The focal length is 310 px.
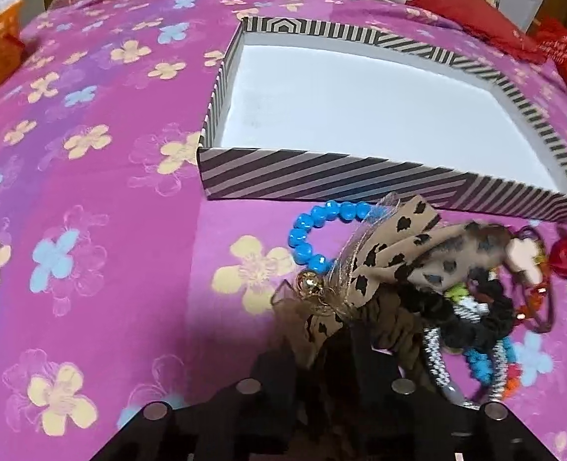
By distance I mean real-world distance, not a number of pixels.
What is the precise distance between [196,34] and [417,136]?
0.285 metres

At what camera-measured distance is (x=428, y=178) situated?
154mm

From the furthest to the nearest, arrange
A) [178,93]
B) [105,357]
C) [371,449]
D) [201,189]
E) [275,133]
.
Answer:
[178,93] → [275,133] → [201,189] → [105,357] → [371,449]

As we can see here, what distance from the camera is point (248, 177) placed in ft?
0.511

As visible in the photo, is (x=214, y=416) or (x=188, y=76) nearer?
(x=214, y=416)

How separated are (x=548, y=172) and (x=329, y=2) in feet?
1.513

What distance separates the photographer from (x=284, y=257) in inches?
6.06

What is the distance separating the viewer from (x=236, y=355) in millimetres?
125

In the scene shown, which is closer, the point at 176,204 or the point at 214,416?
the point at 214,416

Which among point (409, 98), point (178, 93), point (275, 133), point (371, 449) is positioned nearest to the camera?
point (371, 449)

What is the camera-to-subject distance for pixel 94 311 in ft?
0.421

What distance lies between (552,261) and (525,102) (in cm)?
21.9

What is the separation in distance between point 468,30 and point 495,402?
0.843 metres

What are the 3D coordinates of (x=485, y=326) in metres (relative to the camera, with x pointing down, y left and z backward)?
(0.044, -0.094, -0.115)

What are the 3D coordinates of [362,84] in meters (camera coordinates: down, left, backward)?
(-0.141, -0.071, -0.261)

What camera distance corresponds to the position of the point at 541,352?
0.128 m

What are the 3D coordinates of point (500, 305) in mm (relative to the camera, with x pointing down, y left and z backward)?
(37, -111, -125)

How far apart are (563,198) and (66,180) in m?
0.366

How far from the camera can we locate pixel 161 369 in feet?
0.385

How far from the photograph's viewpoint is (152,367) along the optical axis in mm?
118

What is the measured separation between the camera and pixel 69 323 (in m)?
0.123

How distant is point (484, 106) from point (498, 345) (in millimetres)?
299

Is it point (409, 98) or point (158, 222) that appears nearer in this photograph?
point (158, 222)
